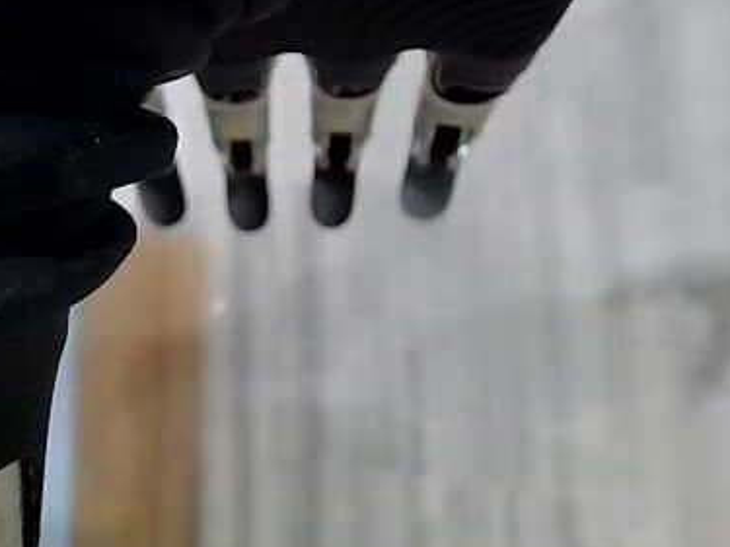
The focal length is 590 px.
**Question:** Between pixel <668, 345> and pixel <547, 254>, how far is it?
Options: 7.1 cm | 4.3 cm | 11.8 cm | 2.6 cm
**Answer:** 11.8 cm

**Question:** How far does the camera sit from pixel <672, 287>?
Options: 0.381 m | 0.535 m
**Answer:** 0.535 m

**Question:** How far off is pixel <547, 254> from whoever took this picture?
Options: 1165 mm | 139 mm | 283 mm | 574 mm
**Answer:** 574 mm

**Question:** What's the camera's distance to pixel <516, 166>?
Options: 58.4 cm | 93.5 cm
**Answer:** 58.4 cm

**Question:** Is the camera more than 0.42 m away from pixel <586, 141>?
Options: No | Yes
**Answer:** Yes

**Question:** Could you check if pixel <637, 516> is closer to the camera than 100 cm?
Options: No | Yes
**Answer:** Yes

